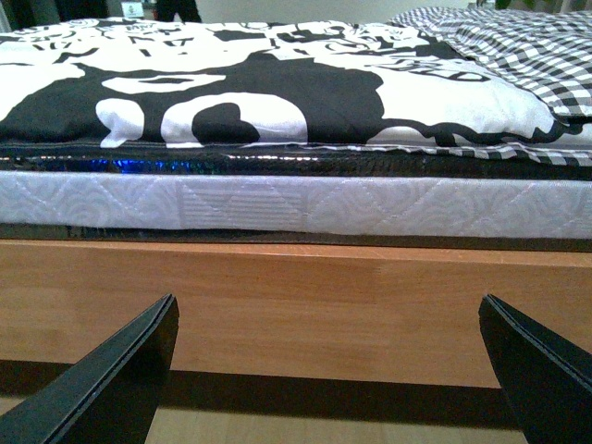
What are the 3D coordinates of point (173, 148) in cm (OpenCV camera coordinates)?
(-9.7, -6.2, 29.1)

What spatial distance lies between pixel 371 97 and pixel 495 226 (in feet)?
0.48

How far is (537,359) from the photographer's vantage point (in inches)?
3.07

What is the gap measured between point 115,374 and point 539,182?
0.32 meters

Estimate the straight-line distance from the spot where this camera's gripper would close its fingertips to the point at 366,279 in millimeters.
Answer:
211

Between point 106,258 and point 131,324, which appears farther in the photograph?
point 106,258

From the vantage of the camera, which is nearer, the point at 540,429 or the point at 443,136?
the point at 540,429

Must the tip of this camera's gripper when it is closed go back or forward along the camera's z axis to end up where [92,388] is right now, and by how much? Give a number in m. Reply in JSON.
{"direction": "back", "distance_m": 0.035}

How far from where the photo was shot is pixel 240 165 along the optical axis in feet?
0.94

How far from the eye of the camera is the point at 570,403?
70mm

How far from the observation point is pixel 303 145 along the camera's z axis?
29.3 cm

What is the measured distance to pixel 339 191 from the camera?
292 mm

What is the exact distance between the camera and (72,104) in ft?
1.02

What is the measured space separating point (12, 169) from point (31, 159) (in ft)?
0.07

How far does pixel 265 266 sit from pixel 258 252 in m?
0.01

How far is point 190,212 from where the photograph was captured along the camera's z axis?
0.30 meters

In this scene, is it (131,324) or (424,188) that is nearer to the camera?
(131,324)

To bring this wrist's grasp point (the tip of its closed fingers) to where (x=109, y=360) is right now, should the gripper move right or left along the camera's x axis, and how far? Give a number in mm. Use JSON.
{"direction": "left", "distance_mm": 45}

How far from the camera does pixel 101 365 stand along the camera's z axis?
7.1cm

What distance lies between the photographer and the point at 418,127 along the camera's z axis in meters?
0.28

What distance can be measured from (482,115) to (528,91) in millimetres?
91

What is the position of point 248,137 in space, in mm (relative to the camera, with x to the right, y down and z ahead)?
(-38, -70, 292)

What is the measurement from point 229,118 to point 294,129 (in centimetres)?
5.2

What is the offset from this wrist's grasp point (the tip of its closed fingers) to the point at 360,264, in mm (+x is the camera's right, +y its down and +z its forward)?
(44, 8, 197)

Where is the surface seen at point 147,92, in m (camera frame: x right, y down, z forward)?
(-0.130, -0.117, 0.320)
